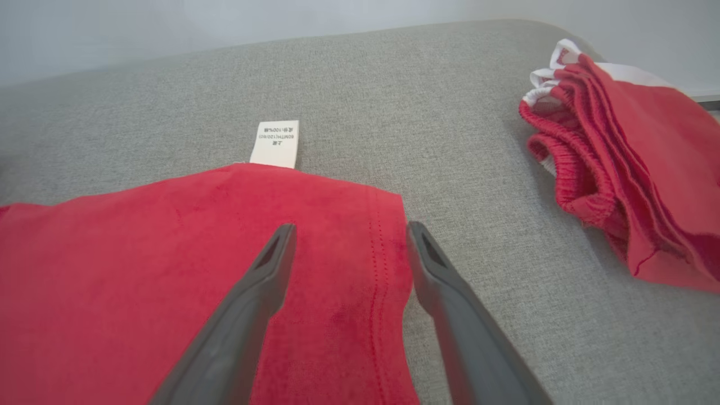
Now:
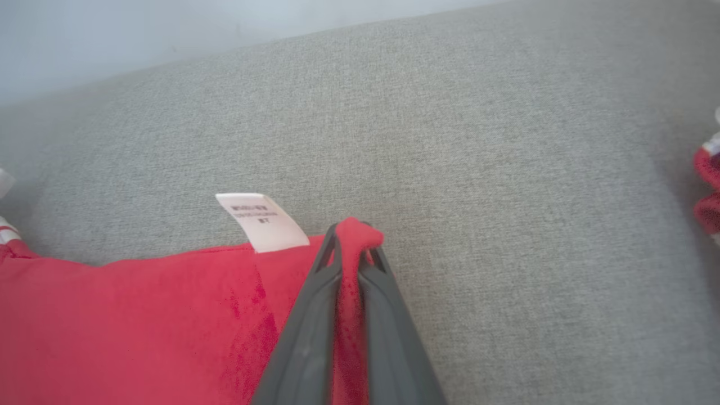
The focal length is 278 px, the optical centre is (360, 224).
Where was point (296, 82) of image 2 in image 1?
[239, 72]
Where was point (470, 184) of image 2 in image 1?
[371, 136]
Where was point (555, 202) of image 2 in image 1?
[431, 146]
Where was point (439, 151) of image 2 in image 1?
[349, 116]
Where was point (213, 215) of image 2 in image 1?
[160, 163]
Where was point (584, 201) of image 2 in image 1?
[451, 144]
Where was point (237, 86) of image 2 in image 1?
[187, 75]
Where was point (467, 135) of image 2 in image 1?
[370, 106]
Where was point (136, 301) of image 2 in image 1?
[85, 226]
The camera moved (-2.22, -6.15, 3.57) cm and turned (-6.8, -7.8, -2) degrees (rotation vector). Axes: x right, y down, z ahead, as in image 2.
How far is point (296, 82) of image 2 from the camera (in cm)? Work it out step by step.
In image 1: (239, 72)
Lens distortion: small
Without the rotation = (239, 72) rotated by (6.8, 7.8, 2) degrees = (281, 31)
Shift in y = 31 - 82 = -51 px
Pixels from centre = 31 - 224 = -193 px
Depth = (focal length · move down - pixels from centre · move ahead) / shift = (278 · (-6.15) - (-193) · 3.57) / (-51) = (-1709.7 - (-689.01)) / (-51) = -1020.69 / (-51) = 20.0 cm
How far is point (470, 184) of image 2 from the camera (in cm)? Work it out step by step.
In image 1: (371, 136)
Lens distortion: small
Without the rotation = (371, 136) rotated by (6.8, 7.8, 2) degrees = (415, 97)
Shift in y = 97 - 184 = -87 px
Pixels from centre = 97 - 224 = -127 px
Depth = (focal length · move down - pixels from centre · move ahead) / shift = (278 · (-6.15) - (-127) · 3.57) / (-87) = (-1709.7 - (-453.39)) / (-87) = -1256.31 / (-87) = 14.4 cm
